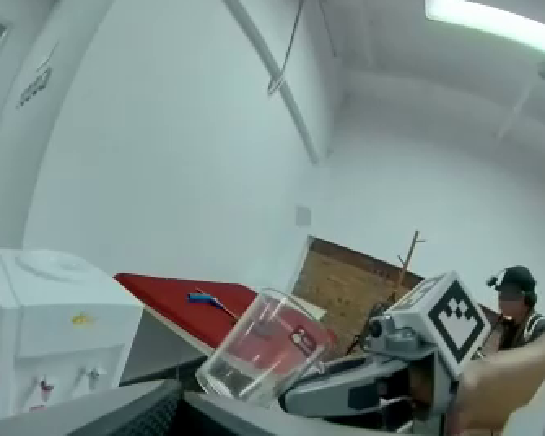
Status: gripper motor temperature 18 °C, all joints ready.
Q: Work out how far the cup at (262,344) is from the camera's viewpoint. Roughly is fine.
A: Depth: 17 centimeters.
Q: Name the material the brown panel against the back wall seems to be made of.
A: Wood or particle board
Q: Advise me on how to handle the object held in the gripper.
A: Hold it gently but securely, since it could crack or slip if squeezed too hard or dropped.
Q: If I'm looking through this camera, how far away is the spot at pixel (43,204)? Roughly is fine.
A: Somewhere near 52 centimeters.
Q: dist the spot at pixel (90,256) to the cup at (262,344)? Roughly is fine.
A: About 82 centimeters.
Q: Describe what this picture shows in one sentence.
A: A gripper holds a clear cup in a white-walled room, with a white water dispenser on the left, a red-topped table behind, and a person in a dark cap on the right.
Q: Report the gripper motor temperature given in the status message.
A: The gripper motor temperature is 18 °C.
